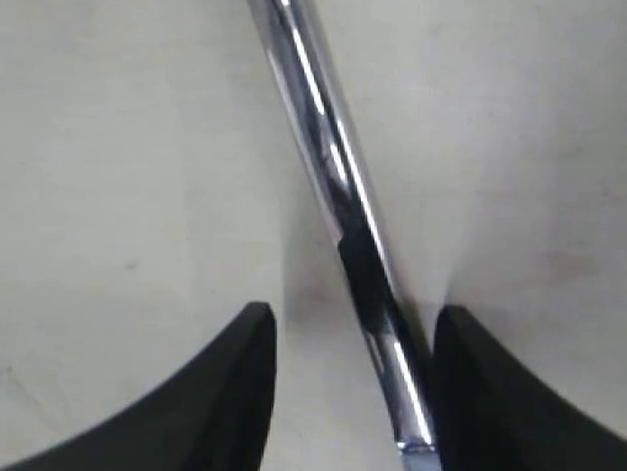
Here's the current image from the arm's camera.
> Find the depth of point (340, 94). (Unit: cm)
About 11.7 cm
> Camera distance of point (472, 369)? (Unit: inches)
About 3.6 in
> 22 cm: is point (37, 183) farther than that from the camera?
No
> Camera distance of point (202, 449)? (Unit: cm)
About 6.9 cm
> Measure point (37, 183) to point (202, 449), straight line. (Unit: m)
About 0.109 m
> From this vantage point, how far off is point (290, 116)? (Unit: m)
About 0.121 m
